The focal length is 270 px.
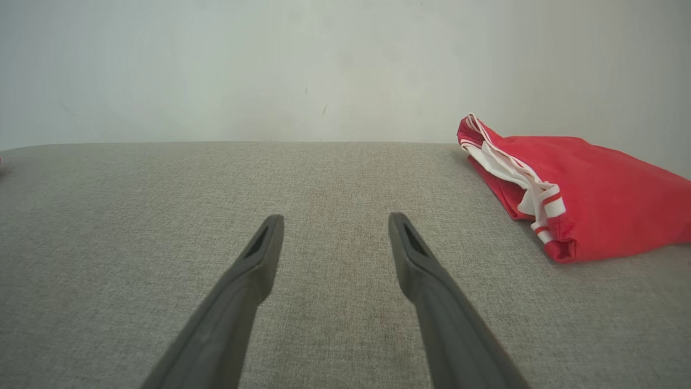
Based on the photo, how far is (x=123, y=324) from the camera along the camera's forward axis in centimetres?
14.1

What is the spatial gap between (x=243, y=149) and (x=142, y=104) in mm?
351

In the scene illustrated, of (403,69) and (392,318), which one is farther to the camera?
(403,69)

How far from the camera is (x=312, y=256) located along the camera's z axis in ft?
0.581

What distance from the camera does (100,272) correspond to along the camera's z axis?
0.169 m

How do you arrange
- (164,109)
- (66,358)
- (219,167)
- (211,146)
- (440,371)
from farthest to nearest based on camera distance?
(164,109) > (211,146) > (219,167) > (66,358) > (440,371)

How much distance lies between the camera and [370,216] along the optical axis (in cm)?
20.9

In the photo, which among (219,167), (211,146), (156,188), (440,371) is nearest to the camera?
(440,371)

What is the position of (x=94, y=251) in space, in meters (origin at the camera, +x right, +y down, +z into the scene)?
(-0.182, 0.027, 0.183)

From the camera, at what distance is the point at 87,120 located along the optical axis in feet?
1.764

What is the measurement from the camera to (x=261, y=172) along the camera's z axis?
271 mm

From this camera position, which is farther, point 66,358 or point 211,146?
point 211,146

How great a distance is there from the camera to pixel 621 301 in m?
0.147

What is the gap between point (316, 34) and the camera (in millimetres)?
415

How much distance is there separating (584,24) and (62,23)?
868 mm

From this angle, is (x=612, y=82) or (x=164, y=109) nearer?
(x=612, y=82)

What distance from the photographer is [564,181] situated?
0.195 m

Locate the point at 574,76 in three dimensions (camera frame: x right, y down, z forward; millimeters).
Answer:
(366, -220, 409)

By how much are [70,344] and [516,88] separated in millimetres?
591

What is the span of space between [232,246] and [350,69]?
378mm

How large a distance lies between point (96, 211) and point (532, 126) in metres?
0.615

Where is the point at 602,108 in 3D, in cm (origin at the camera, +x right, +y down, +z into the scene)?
(43.5, -17.9, 42.9)

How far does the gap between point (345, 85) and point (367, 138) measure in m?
0.100
